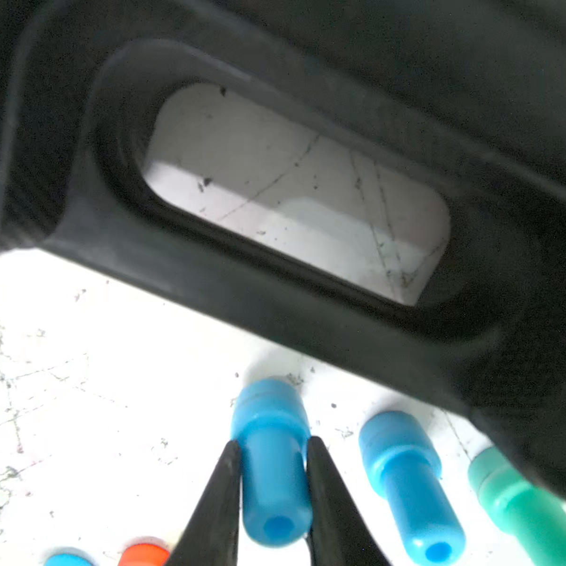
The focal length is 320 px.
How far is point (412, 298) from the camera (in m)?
0.107
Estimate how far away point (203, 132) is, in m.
0.091
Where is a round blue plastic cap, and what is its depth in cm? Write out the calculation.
Location: (401, 461)
Edge pixels: (388, 502), (440, 475)
Size in the image = sqrt((440 - 388)^2 + (502 - 475)^2) = 59 px
Real size ≈ 1.9 cm
Depth = focal length * real size / size in the image = 320 * 1.9 / 59 = 10.3 cm
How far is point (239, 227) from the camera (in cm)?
10.0
